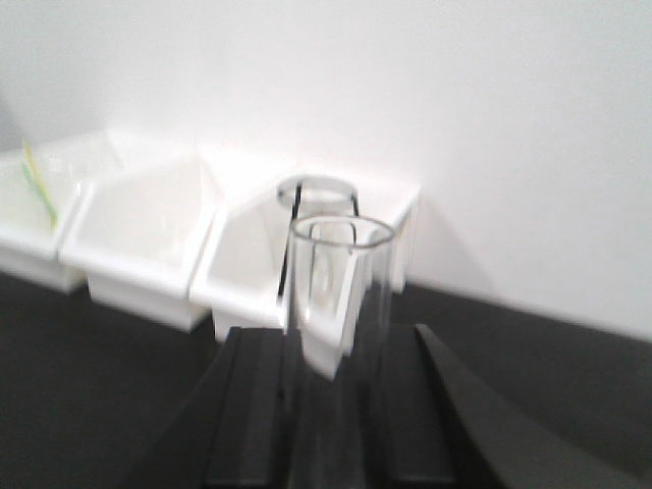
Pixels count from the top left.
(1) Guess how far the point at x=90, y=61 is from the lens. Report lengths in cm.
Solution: about 70.8 cm
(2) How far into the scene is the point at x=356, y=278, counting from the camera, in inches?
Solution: about 4.1 in
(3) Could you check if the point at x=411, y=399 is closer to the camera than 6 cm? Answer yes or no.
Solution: no
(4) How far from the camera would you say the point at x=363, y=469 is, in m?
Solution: about 0.087 m
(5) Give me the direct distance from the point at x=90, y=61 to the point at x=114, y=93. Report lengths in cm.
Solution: about 5.5 cm
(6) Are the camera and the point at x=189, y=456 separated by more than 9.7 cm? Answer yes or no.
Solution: no
